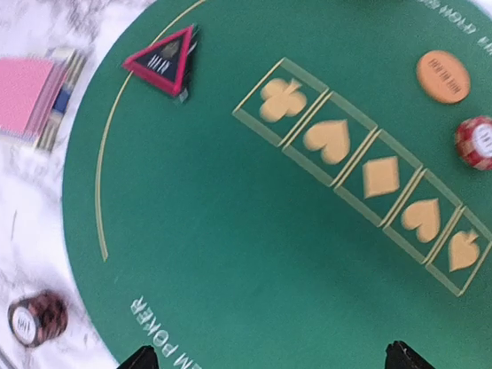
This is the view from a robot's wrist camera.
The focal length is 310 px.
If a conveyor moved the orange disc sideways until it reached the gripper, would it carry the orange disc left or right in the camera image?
left
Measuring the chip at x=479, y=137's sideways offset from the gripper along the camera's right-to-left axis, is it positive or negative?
negative
